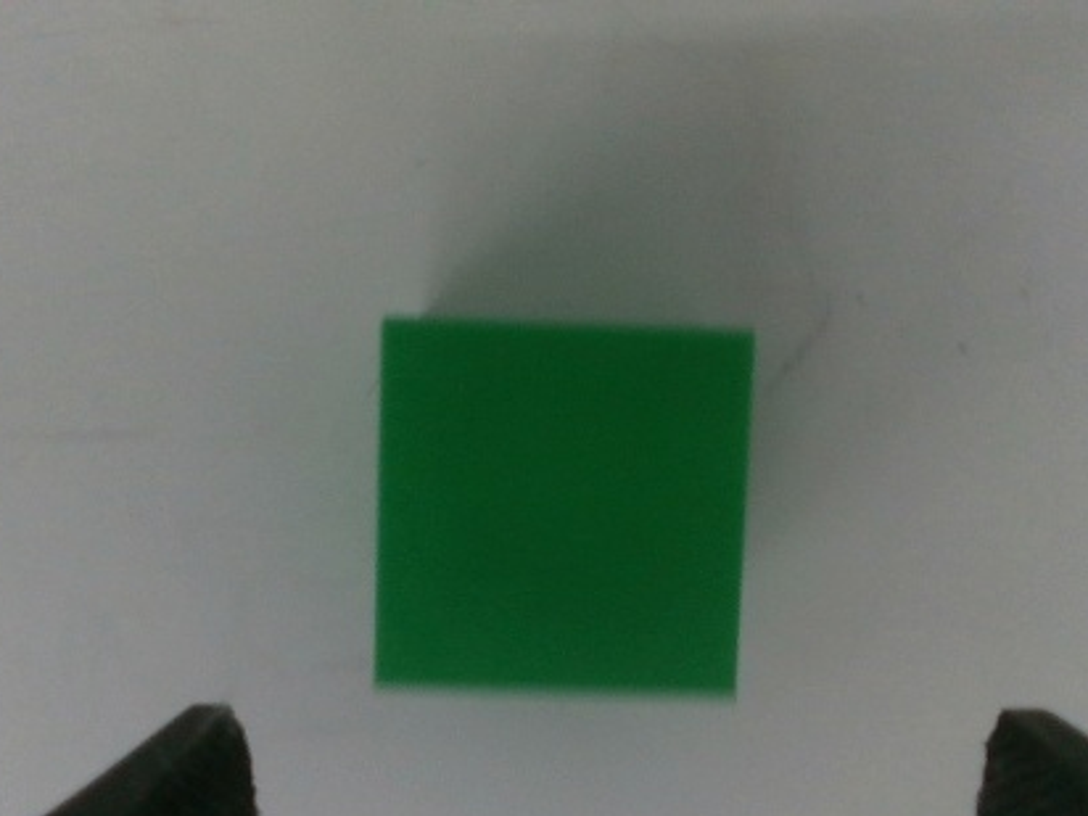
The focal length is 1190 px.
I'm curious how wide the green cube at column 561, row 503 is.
Best guess: 4.8 cm.
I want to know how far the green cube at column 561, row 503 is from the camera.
Close to 15.5 cm.
